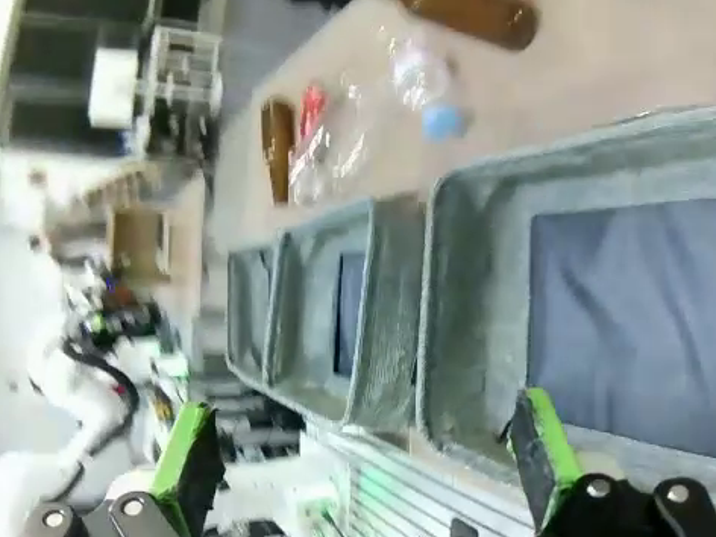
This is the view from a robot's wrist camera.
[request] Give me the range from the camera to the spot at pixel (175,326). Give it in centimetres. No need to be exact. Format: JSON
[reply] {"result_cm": 257}
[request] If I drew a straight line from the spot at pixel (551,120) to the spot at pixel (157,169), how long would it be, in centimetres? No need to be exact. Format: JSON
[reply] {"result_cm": 596}
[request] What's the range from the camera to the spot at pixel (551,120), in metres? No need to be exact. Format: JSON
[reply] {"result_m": 0.42}
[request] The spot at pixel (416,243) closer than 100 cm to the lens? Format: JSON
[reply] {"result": true}
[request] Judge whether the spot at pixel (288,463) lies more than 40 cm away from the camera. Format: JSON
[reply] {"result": true}
